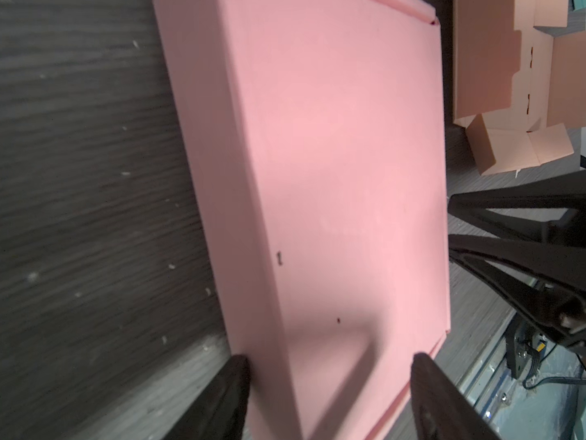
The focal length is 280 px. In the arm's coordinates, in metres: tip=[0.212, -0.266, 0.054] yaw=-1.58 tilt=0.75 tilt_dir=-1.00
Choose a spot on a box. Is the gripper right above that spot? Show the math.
Box: pixel (305, 63)
Going straight down, the gripper lands at: (324, 373)
Error right in the picture: about -0.009 m
Error up in the picture: about 0.092 m
Picture right, in the arm's axes = (cos(yaw), sin(yaw)) = (cos(-1.58), sin(-1.58)) = (-0.009, -1.000)
Picture up, in the arm's axes = (-sin(yaw), cos(yaw)) = (1.000, -0.009)
Move = error right * picture right + error up * picture up = -0.009 * (-0.009, -1.000) + 0.092 * (1.000, -0.009) = (0.092, 0.008) m
Target = tip + move = (0.212, -0.266) + (0.092, 0.008) = (0.304, -0.258) m
Length of the move = sqrt(0.092^2 + 0.008^2) = 0.092 m
Lined up (within 0.02 m)? 0.092 >= 0.02, so no
